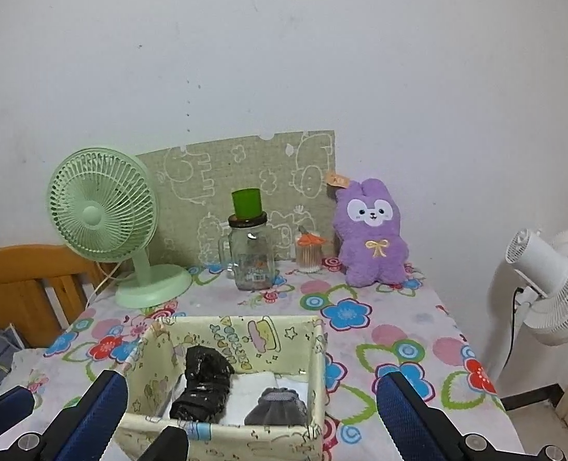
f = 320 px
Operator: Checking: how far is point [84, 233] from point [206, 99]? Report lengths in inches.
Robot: Somewhere around 14.5 inches.
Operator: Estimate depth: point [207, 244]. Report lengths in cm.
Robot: Roughly 72.8 centimeters.
